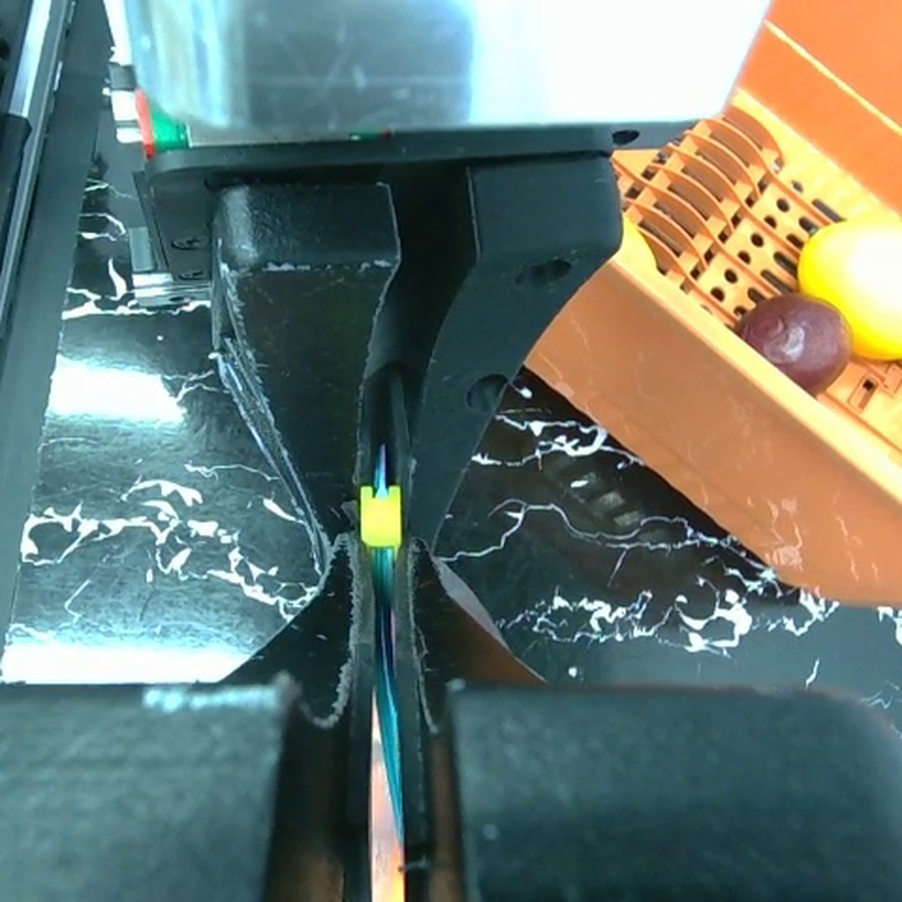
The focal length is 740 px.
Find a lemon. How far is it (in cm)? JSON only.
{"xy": [872, 267], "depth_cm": 38.1}
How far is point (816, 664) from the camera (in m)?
0.413
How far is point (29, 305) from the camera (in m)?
0.393
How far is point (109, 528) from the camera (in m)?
0.375
